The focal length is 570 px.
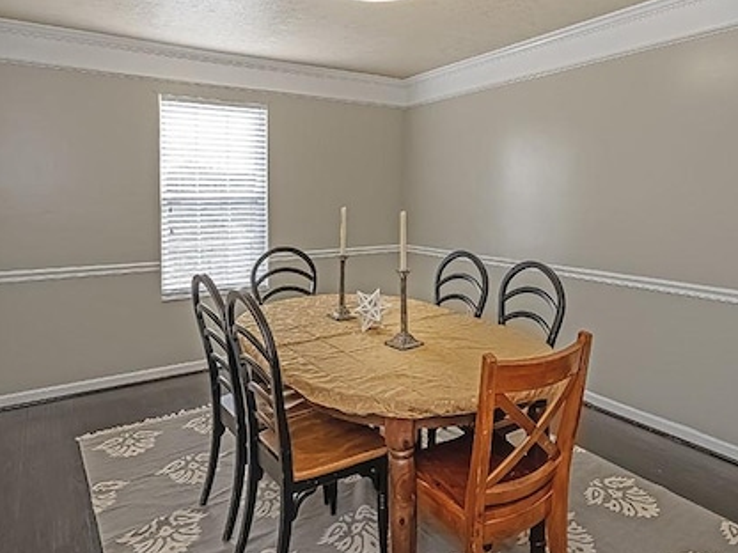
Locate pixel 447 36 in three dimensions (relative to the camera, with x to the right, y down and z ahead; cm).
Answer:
(53, -163, 369)

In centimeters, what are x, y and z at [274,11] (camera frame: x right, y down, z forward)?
(-55, -153, 317)

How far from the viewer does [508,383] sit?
154cm

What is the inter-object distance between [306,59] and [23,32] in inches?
73.8

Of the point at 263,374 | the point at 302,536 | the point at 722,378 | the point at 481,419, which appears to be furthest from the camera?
the point at 722,378

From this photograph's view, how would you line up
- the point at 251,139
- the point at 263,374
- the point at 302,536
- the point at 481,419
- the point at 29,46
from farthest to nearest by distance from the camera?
1. the point at 251,139
2. the point at 29,46
3. the point at 302,536
4. the point at 263,374
5. the point at 481,419

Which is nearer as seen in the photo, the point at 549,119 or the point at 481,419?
the point at 481,419

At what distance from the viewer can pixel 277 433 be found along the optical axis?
1.92 metres

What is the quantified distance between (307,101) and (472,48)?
1463mm

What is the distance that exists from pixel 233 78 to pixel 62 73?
1.15 m

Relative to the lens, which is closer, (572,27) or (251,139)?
(572,27)

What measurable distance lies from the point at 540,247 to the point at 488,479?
2.61 metres

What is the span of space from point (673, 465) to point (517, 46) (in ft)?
9.22

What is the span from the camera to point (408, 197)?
5.29 m

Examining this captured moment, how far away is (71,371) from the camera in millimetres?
3952

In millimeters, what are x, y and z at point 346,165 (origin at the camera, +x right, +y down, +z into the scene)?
(-192, -991, 4972)

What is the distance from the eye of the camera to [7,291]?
12.1 ft

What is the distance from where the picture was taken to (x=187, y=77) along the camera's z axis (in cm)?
411

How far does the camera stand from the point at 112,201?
3.97 m

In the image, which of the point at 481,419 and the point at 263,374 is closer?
the point at 481,419

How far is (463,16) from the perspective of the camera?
3.27m

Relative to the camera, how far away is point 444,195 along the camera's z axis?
485cm

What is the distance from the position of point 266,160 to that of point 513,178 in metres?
1.96
